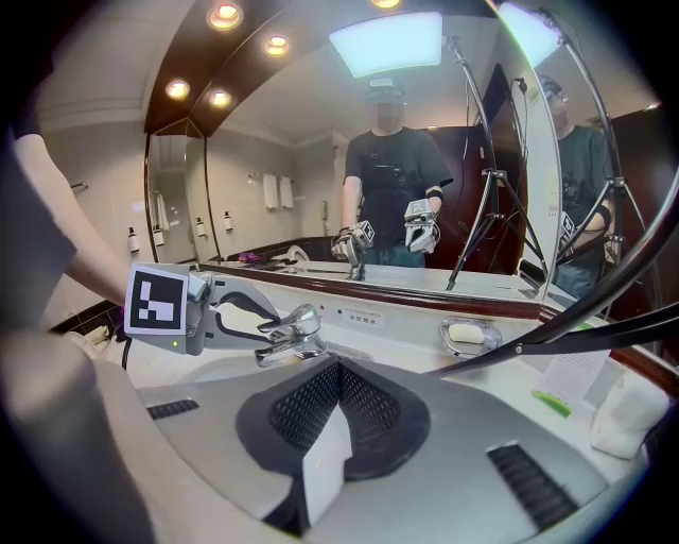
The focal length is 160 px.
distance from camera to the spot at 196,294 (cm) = 14
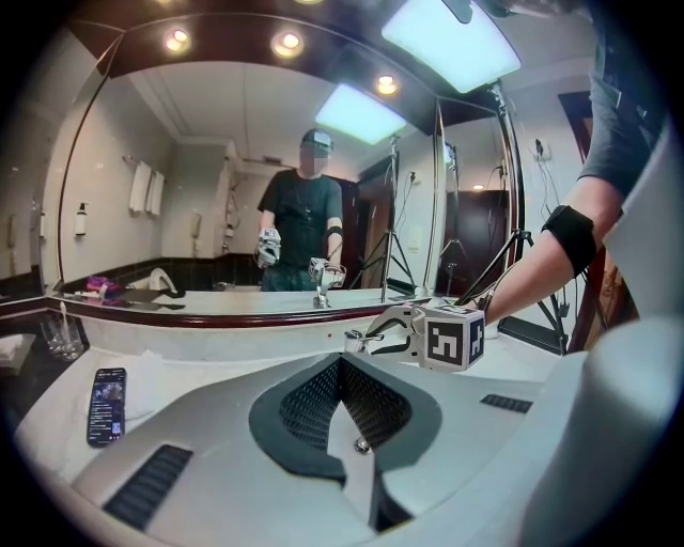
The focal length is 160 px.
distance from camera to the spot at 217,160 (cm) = 123
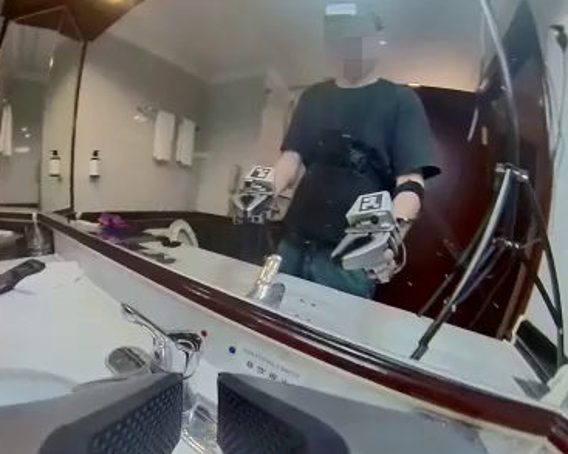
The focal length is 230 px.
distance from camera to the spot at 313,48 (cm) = 171
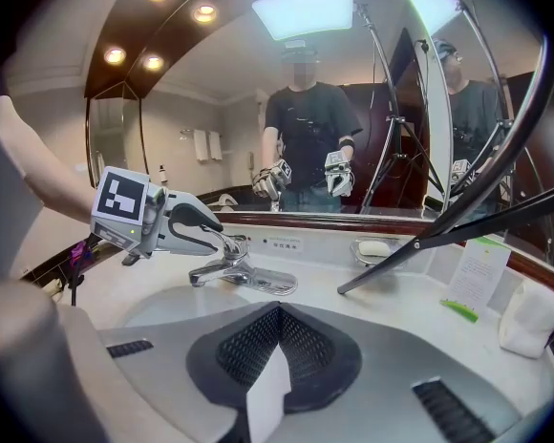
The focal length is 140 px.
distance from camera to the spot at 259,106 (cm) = 160
